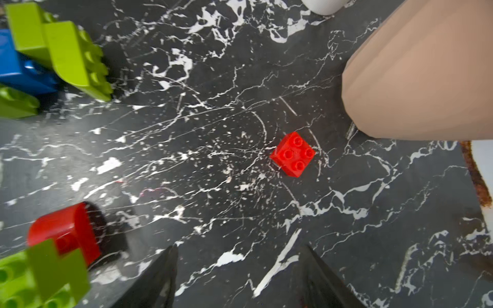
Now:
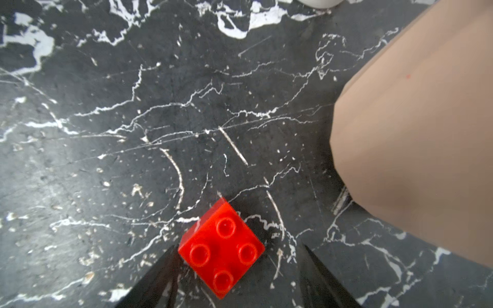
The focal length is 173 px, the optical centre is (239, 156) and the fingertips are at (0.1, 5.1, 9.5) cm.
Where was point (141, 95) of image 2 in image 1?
[237, 84]
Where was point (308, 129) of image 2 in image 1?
[328, 91]
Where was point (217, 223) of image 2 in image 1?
[294, 139]
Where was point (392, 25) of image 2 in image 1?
[373, 17]
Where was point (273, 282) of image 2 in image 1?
[318, 178]
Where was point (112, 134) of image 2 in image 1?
[227, 107]
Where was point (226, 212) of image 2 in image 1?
[295, 135]
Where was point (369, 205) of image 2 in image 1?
[369, 128]
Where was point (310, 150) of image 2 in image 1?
[330, 103]
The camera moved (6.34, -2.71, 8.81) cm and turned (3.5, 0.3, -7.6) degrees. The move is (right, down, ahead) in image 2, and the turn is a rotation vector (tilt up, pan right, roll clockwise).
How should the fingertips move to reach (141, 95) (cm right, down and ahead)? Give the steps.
In image 1: (237, 84)
Lens distortion: small
Without the rotation = (237, 84) rotated by (-3.5, -0.3, 7.6) degrees = (245, 96)
Disparity in x = 245 − 141 = 104 px
Pixels from centre = 245 − 239 = 6 px
Depth = (focal length × move right − pixels from centre × move ahead) ÷ disparity = (173 × 6.34 − 6 × 8.81) ÷ 104 = (1096.82 − 52.86) ÷ 104 = 1043.96 ÷ 104 = 10.0 cm
Right of the camera ≈ -5.6 cm
Down from the camera ≈ -3.3 cm
Offset = (right, down, depth) − fingertips = (-5.6, -3.3, 10.0) − (0.1, 5.1, 9.5) = (-5.7, -8.4, 0.5) cm
Between the fingers? no
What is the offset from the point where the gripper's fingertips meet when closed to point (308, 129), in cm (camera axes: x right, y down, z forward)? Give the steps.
In image 1: (328, 91)
Lens distortion: small
Without the rotation = (328, 91) rotated by (-3.5, -0.3, 7.6) degrees = (332, 115)
Disparity in x = 332 − 308 = 24 px
Pixels from centre = 332 − 239 = 93 px
Depth = (focal length × move right − pixels from centre × move ahead) ÷ disparity = (173 × 6.34 − 93 × 8.81) ÷ 24 = (1096.82 − 819.33) ÷ 24 = 277.49 ÷ 24 = 11.6 cm
Right of the camera = (x − centre x) × depth ÷ focal length = (308 − 239) × 11.6 ÷ 173 = 4.6 cm
Down from the camera = (y − centre y) × depth ÷ focal length = (129 − 156) × 11.6 ÷ 173 = -1.8 cm
Offset = (right, down, depth) − fingertips = (4.6, -1.8, 11.6) − (0.1, 5.1, 9.5) = (4.5, -6.9, 2.1) cm
Between the fingers? no
